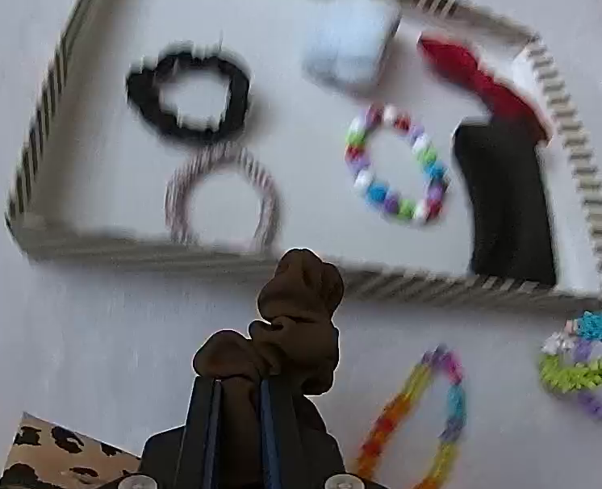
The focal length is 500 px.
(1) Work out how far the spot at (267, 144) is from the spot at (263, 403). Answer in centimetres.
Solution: 17.5
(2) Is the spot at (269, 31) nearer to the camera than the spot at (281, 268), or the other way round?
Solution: spot at (281, 268)
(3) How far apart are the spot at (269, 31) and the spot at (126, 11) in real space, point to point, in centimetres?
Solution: 9.1
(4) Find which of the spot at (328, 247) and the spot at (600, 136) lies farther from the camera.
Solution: spot at (600, 136)
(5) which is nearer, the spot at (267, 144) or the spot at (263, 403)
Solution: spot at (263, 403)
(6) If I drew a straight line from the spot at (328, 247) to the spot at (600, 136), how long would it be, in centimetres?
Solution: 31.4
